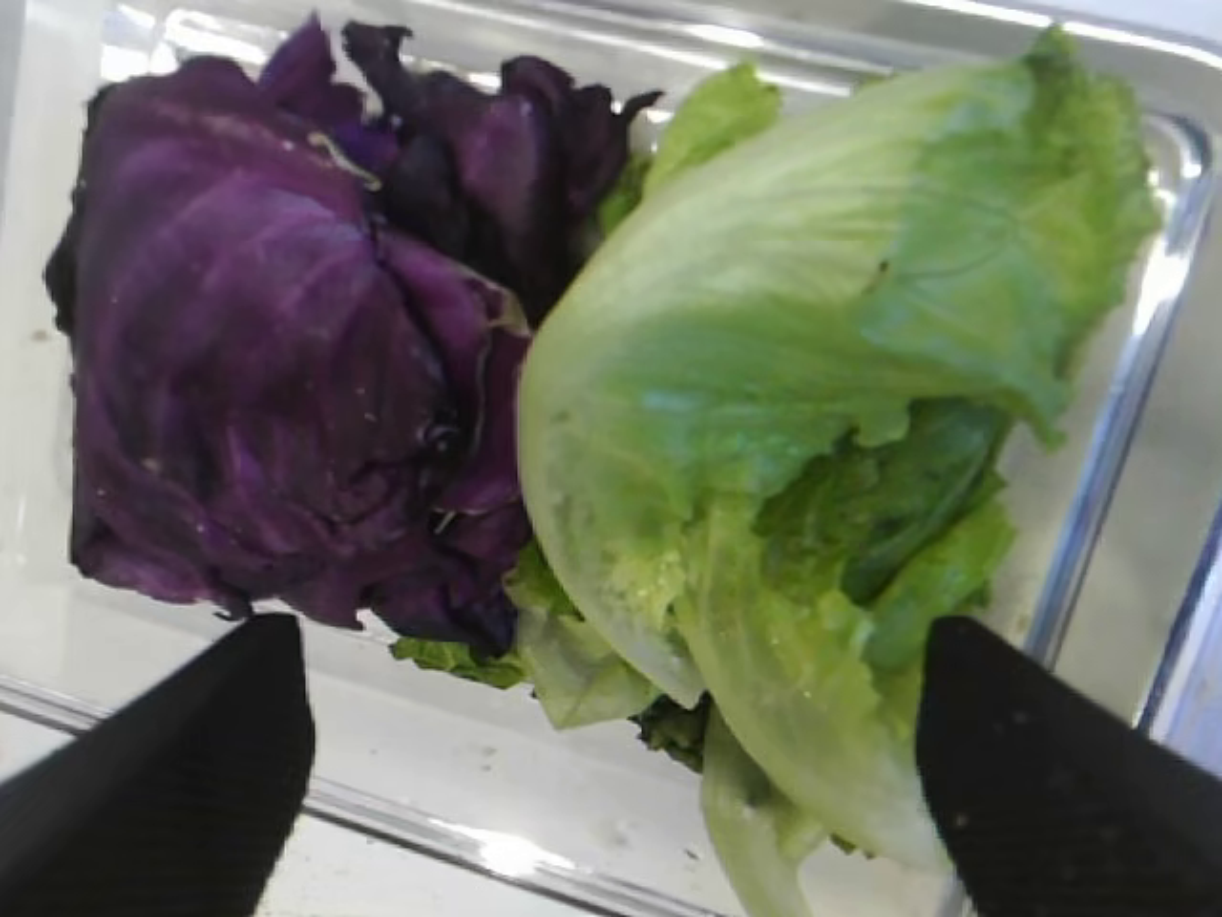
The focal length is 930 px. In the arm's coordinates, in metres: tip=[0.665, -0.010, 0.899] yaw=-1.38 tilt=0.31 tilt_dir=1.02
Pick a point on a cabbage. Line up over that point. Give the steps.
Cabbage: at (783, 377)
Spot straight below the gripper: (661, 597)
Offset right in the picture ≈ 0.019 m
Offset up in the picture ≈ 0.038 m
Picture right, in the arm's axes = (cos(yaw), sin(yaw)) = (cos(-1.38), sin(-1.38)) = (0.190, -0.982)
Picture up, in the arm's axes = (-sin(yaw), cos(yaw)) = (0.982, 0.190)
Move = offset right · picture right + offset up · picture up = 0.019 · (0.190, -0.982) + 0.038 · (0.982, 0.190) = (0.041, -0.011) m
Target = tip + move = (0.665, -0.010) + (0.041, -0.011) = (0.706, -0.021) m
Distance to move = √(0.041² + (-0.011)²) = 0.042 m
Lined up before the move (within 0.02 m)? 0.042 ≥ 0.02, so no
